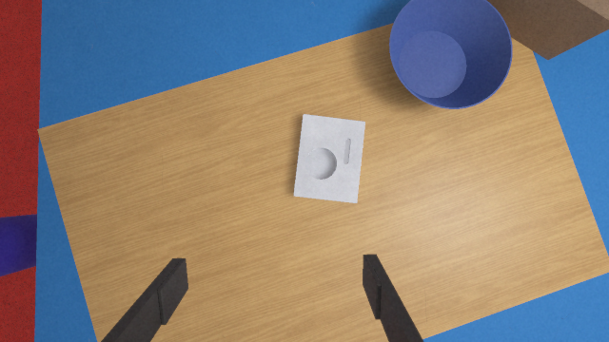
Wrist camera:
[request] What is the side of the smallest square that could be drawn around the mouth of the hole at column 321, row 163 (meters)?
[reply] 0.04
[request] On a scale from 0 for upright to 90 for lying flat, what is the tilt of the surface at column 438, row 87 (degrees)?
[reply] 90
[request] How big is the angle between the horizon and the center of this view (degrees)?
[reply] 86
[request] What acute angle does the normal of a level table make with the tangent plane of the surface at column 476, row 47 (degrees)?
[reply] 30
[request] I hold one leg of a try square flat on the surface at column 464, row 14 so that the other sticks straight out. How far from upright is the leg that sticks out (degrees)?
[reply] 61
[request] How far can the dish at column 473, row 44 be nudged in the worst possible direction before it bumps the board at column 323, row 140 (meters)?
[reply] 0.06
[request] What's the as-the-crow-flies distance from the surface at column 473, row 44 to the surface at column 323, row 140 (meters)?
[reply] 0.23
